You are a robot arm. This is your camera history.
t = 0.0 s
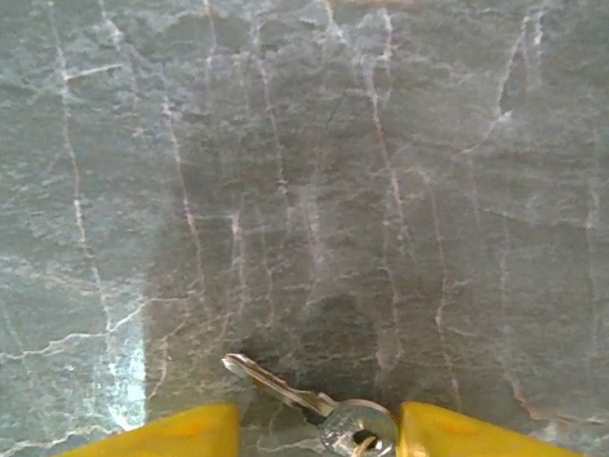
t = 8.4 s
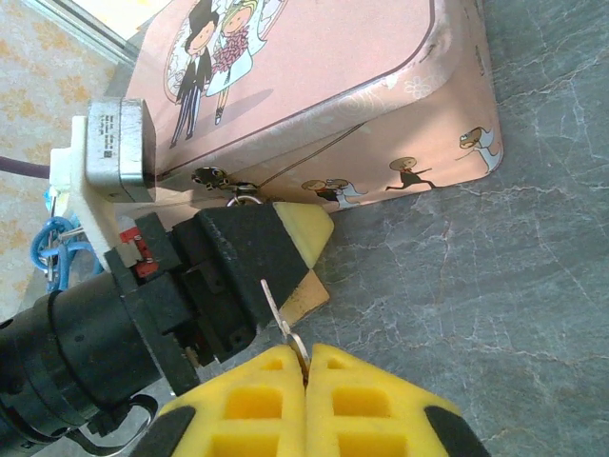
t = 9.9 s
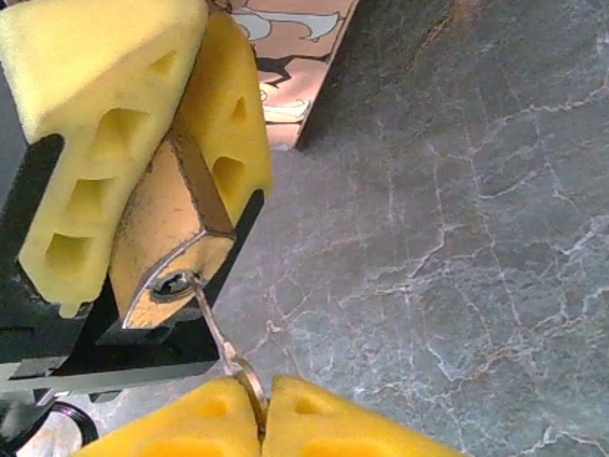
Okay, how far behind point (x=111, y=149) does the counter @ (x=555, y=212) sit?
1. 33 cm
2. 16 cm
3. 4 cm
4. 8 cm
3
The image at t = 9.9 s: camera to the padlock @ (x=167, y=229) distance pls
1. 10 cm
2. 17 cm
1
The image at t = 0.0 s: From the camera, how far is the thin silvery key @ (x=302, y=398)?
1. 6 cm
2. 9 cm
2
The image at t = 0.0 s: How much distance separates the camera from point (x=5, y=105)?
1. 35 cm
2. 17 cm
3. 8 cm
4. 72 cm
3
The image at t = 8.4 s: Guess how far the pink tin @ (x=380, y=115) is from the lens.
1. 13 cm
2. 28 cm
1
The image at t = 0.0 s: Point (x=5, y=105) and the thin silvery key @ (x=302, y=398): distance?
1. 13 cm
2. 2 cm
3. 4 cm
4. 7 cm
4
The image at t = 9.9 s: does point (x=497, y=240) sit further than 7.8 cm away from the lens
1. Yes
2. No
1
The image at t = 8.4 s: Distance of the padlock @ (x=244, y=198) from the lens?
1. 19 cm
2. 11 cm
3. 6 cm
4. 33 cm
1
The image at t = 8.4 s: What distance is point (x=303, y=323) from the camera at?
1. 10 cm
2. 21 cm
2
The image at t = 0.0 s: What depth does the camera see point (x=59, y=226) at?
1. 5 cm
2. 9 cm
2
